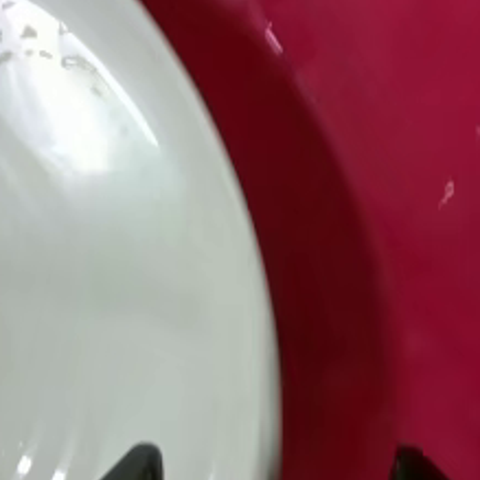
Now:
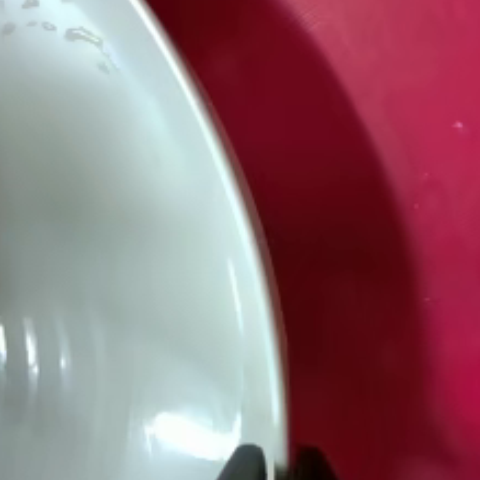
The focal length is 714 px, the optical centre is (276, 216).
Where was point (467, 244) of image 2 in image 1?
out of view
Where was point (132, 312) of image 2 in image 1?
[169, 305]
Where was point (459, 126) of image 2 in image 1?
out of view
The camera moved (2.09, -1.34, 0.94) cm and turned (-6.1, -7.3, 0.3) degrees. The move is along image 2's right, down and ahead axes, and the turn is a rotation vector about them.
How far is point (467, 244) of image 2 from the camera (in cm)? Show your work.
Same point in image 1: out of view, so can't triangulate
Depth by eye: about 9.5 cm
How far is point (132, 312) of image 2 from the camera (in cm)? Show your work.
Same point in image 1: (169, 305)
Lens distortion: small
Without the rotation = (169, 305) rotated by (6.1, 7.3, -0.3) degrees = (262, 228)
Disparity in x = 262 - 132 = 130 px
Pixels from centre = 262 - 276 = -14 px
Depth = (focal length * move right - pixels from centre * move ahead) / disparity = (714 * 2.09 - (-14) * 0.94) / 130 = (1492.26 - (-13.16)) / 130 = 1505.42 / 130 = 11.6 cm
